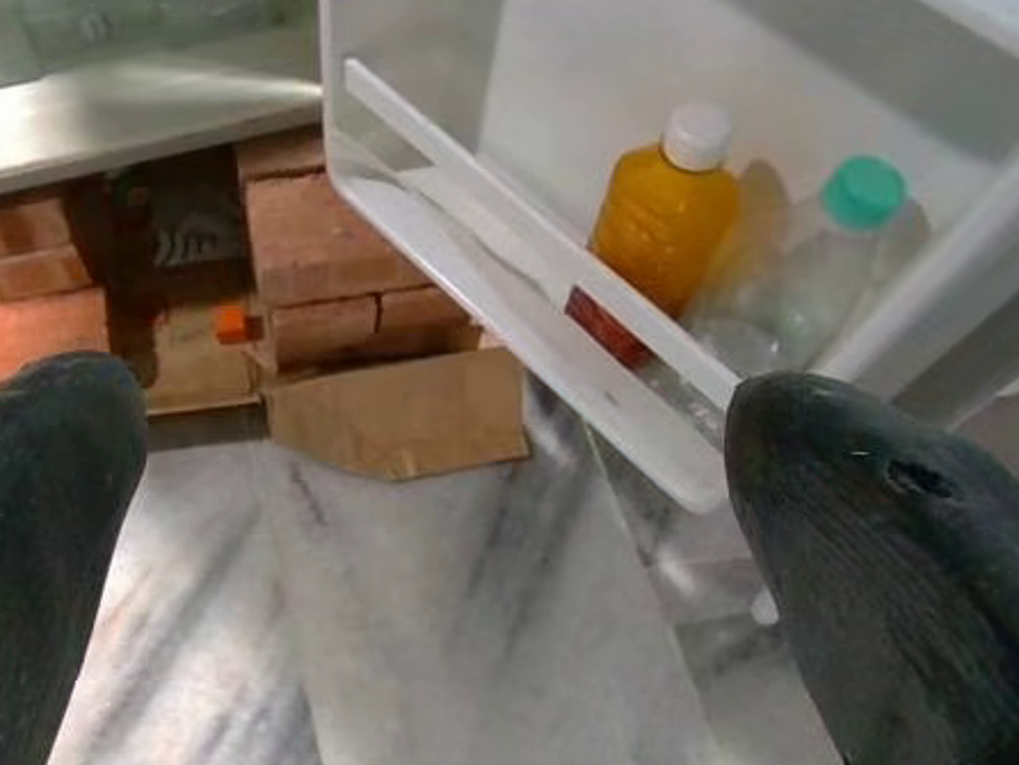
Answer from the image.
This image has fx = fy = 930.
(1) How wide is the teal cap, so I know how far to open the claw? (Unit: centimetres) A rough figure will do.
Solution: 3
(2) Which is at less depth: the orange bottle or the teal cap?
Solution: teal cap
(3) Work out how far the teal cap seen at 862,197 is from the orange bottle seen at 670,208. (Unit: centimetres) A rough figure will do.
Solution: 9
